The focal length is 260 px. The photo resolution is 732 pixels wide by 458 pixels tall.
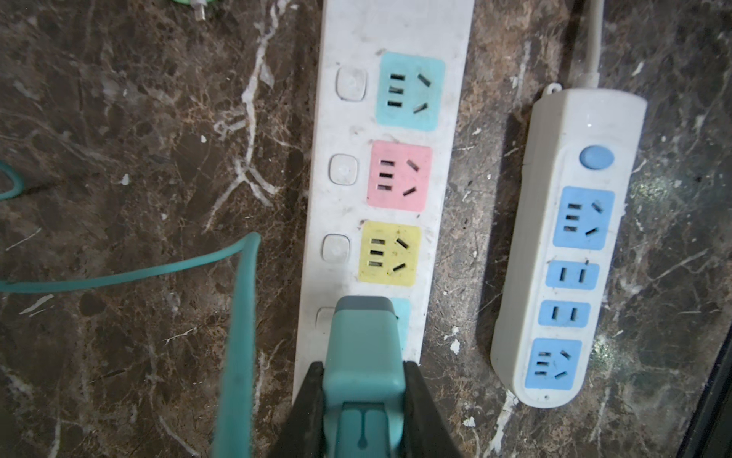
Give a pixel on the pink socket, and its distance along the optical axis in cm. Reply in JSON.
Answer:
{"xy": [397, 176], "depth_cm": 14.3}

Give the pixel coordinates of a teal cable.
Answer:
[241, 317]

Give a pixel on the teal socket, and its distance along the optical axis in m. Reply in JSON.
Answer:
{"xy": [410, 91], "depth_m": 0.137}

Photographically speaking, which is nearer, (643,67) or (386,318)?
(386,318)

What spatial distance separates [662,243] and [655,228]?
14mm

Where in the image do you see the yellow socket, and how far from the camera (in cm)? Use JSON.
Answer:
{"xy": [390, 254], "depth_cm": 15.0}

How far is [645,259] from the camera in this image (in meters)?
0.191

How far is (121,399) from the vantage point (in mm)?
186

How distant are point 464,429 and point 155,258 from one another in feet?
0.852

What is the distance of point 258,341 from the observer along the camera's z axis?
0.185m

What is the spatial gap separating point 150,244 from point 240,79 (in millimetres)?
118

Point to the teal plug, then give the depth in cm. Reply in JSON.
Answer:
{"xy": [364, 341], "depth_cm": 8.8}

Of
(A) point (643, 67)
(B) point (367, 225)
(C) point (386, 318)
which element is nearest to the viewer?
(C) point (386, 318)

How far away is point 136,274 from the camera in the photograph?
6.86 inches

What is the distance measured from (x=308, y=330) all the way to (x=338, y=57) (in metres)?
0.143

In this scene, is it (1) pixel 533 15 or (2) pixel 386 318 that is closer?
(2) pixel 386 318

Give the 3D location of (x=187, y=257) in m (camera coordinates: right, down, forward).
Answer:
(-0.119, 0.018, 0.174)

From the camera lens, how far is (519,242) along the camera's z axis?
6.73 inches

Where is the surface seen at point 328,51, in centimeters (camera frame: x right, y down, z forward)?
(-1.8, -8.6, 13.2)

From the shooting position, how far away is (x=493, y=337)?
7.49 inches

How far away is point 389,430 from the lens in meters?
0.070

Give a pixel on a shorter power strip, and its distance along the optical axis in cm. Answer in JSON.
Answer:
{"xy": [531, 237], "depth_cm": 16.2}

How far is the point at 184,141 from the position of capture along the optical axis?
0.164 metres
